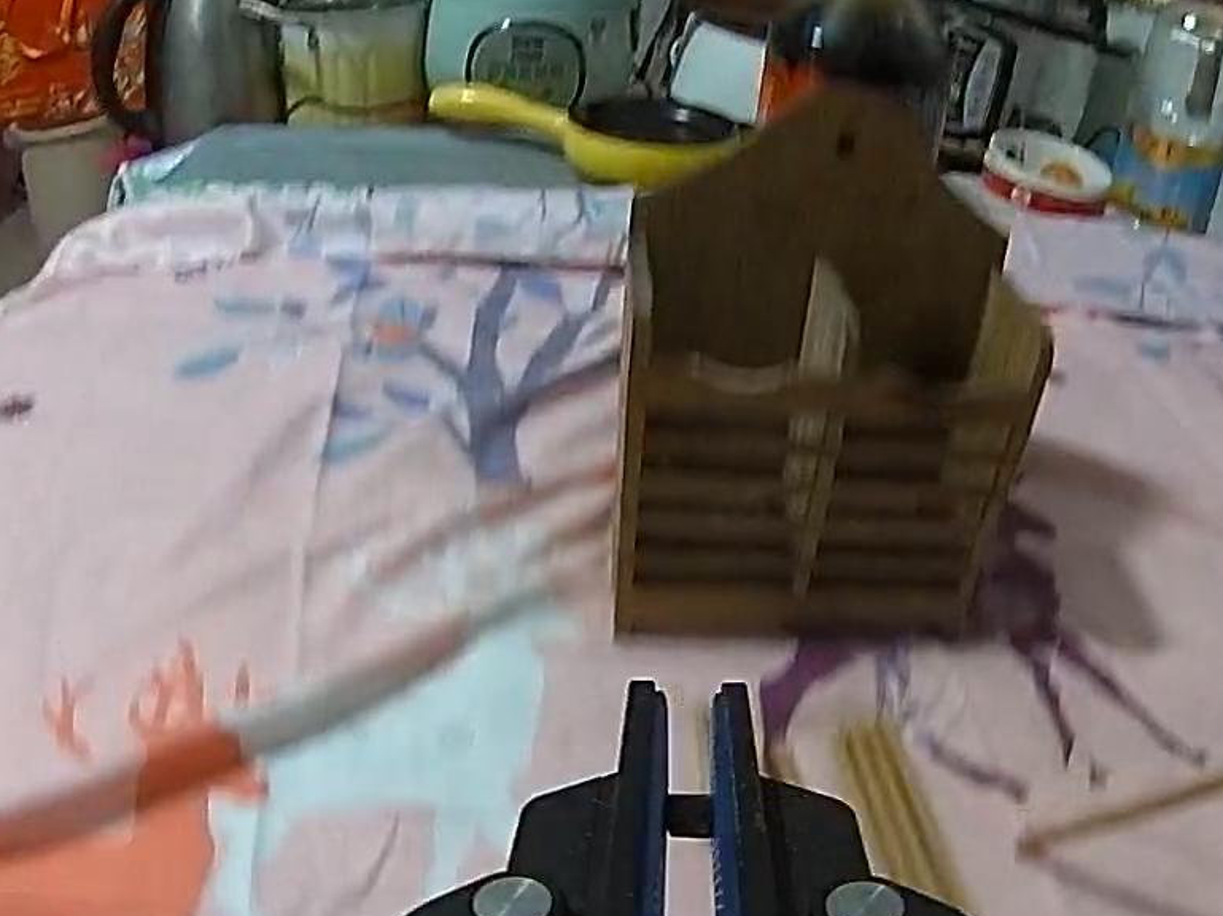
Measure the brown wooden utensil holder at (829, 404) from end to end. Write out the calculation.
True span ≈ 20.3 cm
Edge pixels: (826, 632), (848, 93)
Span in pixels = √((848 - 826)² + (632 - 93)²) = 539 px
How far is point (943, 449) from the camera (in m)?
0.340
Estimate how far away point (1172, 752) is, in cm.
33.9
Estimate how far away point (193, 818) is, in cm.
27.4
